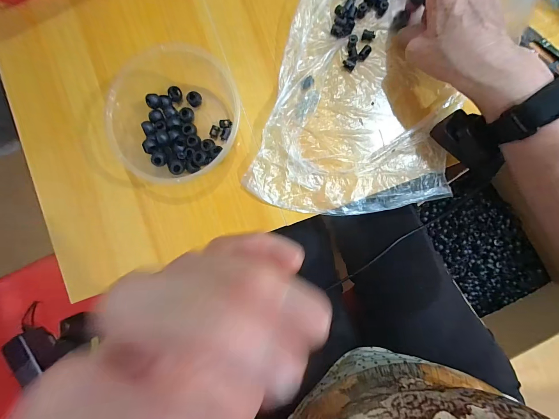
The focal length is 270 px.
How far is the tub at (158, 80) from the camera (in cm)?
30.8
